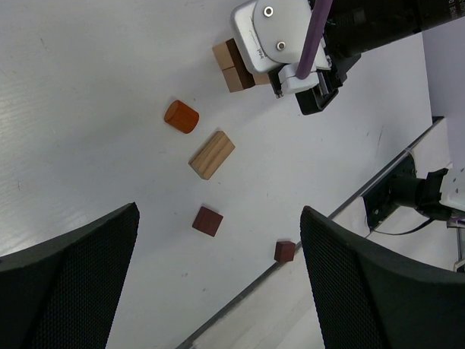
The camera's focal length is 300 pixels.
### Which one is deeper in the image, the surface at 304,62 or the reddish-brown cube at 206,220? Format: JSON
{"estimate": "reddish-brown cube at 206,220"}

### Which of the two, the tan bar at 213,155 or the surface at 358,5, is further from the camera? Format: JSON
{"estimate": "tan bar at 213,155"}

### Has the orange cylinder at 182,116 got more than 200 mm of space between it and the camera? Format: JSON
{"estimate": true}

